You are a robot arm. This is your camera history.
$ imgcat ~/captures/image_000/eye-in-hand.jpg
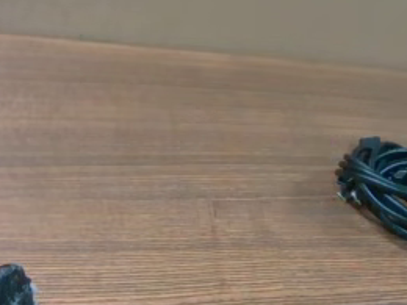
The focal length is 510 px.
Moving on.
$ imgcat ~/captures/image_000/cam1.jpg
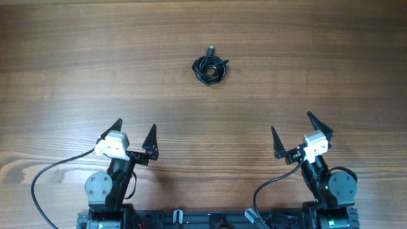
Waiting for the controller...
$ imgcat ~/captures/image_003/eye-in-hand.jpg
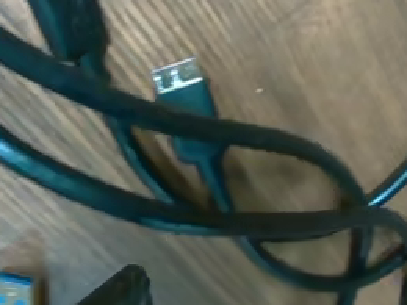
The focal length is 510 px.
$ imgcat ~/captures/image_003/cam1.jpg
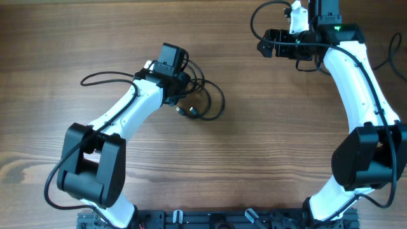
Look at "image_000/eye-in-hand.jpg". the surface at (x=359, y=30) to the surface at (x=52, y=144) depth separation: 19.6 cm
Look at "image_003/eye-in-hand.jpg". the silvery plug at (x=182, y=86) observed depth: 13.8 cm
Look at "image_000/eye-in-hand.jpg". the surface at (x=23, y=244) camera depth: 34.2 cm
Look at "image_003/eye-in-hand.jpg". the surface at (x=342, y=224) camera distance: 16.0 cm
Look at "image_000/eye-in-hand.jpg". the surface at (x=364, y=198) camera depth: 37.7 cm
